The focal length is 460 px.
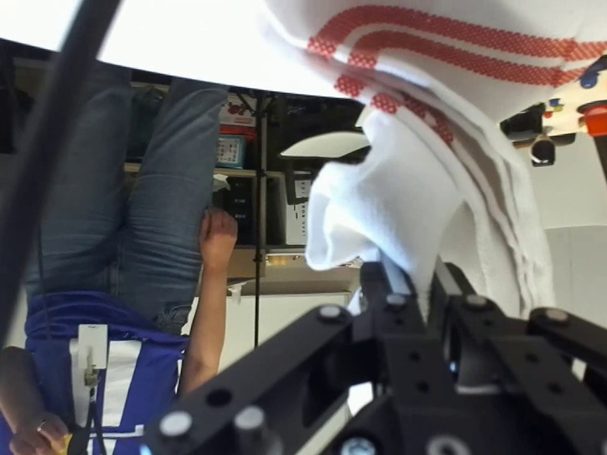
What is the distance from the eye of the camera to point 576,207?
1247mm

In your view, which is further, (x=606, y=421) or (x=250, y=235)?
(x=250, y=235)

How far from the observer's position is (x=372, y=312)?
0.403 feet

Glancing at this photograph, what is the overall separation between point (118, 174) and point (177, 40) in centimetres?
87.4

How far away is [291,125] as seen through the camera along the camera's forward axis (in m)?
2.188

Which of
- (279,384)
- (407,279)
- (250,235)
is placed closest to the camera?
(279,384)

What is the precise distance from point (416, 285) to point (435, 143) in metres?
0.049

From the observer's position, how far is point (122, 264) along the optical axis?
1.021 m

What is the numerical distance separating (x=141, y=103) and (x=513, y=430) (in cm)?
148.5

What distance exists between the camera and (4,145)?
3.501 feet

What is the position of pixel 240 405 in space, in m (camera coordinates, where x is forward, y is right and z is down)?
(0.089, -0.012, 0.034)

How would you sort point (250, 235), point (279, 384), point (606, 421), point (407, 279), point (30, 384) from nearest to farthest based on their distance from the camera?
point (606, 421)
point (279, 384)
point (407, 279)
point (30, 384)
point (250, 235)

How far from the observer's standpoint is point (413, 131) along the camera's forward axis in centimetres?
15.6

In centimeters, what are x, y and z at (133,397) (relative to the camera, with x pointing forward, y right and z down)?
(99.1, -35.7, 35.7)

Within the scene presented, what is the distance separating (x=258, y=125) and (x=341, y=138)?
0.406 metres

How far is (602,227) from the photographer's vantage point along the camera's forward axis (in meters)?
1.282

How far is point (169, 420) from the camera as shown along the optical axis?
8.4cm

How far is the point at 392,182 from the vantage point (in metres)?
0.154

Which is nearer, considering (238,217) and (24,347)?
(24,347)

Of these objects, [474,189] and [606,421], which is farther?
[474,189]

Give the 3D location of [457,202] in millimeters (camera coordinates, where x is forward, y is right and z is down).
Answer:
(156, 52, -9)

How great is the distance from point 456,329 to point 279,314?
84.03 inches

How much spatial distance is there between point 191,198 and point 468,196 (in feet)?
3.184
